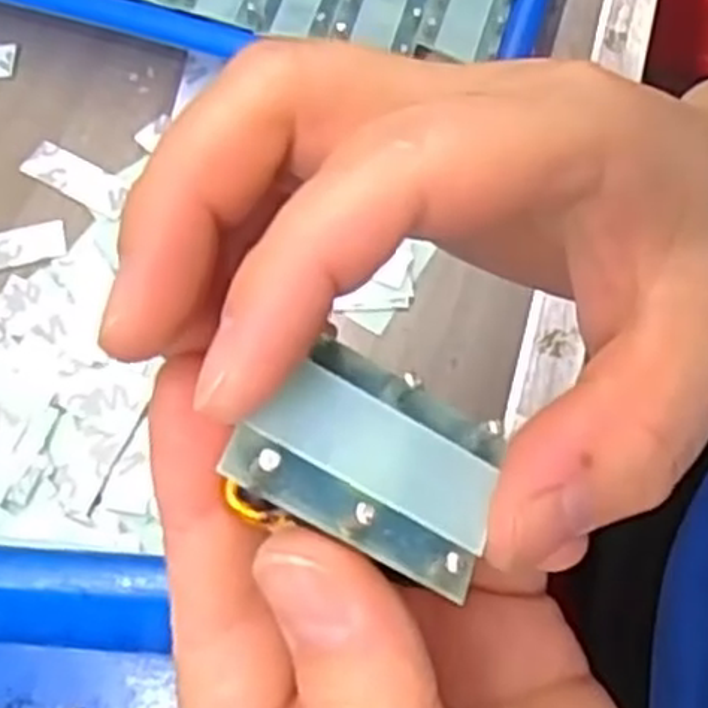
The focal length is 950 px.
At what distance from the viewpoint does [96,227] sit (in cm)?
30.0

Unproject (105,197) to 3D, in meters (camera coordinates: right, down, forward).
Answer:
(-0.079, -0.051, 0.304)

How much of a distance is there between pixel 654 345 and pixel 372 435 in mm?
47

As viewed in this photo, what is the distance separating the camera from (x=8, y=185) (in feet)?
1.004

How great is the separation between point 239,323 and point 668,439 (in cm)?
6.5

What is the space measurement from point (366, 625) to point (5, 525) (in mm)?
159

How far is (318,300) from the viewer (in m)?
0.128

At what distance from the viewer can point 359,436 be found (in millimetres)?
138

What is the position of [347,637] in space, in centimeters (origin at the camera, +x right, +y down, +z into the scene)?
(-0.1, 3.7, 13.5)

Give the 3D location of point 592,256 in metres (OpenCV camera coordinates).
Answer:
(0.040, -0.016, 0.155)

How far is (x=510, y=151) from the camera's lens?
135 millimetres

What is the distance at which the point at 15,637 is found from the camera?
0.258 meters

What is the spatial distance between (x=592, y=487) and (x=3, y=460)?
180 millimetres

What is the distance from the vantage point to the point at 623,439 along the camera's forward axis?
0.457ft

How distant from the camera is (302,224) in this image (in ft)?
0.425

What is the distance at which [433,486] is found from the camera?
140 mm

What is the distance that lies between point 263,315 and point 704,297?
7.4 centimetres

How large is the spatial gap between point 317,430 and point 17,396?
163 millimetres
